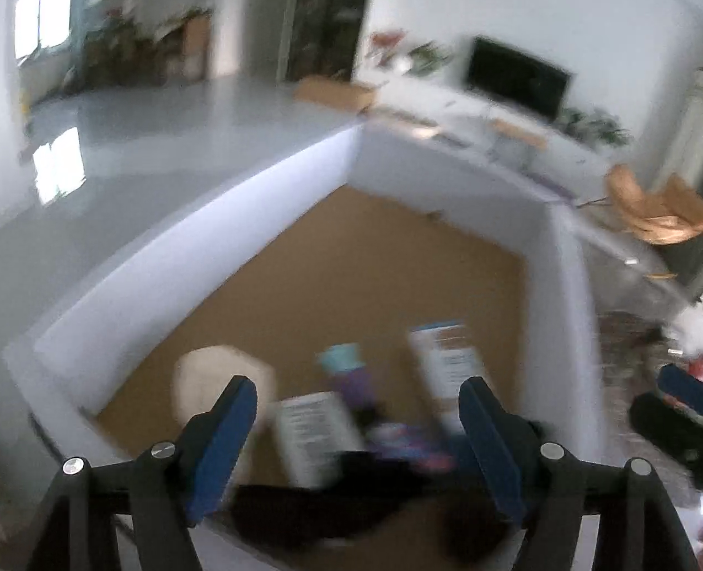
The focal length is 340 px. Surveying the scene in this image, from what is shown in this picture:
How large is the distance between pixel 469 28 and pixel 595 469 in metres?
3.05

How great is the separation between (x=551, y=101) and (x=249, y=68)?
288.2cm

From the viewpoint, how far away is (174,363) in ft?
0.76

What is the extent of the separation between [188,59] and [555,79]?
330.9cm

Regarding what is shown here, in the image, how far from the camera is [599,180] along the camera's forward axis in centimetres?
218.7

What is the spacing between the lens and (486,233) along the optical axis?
42.1cm

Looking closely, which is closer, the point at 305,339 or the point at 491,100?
the point at 305,339

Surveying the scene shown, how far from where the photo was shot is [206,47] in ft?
8.39

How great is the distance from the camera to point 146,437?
0.18 metres

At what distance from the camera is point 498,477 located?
0.07m

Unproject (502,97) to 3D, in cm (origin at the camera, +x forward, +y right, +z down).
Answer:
(229.7, 121.9, -153.8)

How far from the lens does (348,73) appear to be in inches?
105.98

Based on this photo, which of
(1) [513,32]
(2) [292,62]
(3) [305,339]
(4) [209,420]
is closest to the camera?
(4) [209,420]

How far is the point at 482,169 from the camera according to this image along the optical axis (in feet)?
1.26

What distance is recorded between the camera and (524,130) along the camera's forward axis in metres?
2.29

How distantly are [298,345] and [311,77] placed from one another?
279.5 centimetres

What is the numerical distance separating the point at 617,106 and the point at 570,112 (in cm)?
45.5

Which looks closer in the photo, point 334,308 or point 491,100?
point 334,308

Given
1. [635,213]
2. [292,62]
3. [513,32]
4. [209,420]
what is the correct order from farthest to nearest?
[292,62], [513,32], [635,213], [209,420]

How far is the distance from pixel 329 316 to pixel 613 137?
3096mm

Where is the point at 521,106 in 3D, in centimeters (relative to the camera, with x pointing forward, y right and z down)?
(226.1, 137.1, -146.8)

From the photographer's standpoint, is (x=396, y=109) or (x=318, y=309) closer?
(x=318, y=309)

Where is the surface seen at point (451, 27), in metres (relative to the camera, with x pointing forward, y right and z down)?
(2.119, 0.802, -2.103)
